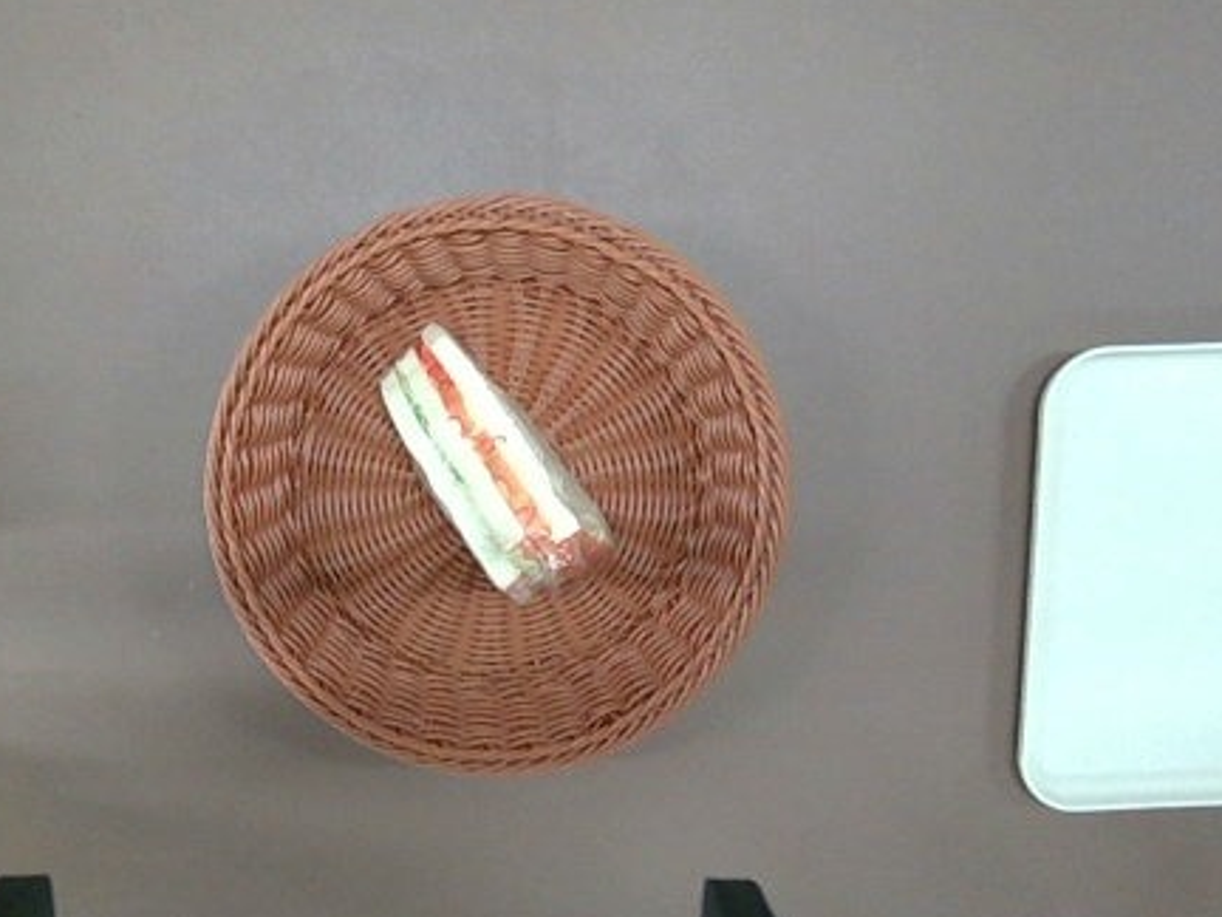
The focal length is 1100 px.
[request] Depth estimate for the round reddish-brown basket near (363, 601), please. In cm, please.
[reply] Around 60.3 centimetres.
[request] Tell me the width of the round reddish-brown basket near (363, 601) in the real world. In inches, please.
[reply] Probably around 11.4 inches.
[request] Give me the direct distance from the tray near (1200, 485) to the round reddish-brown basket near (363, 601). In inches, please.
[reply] Just about 18.4 inches.
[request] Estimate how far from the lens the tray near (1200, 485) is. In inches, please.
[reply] That's 23.7 inches.
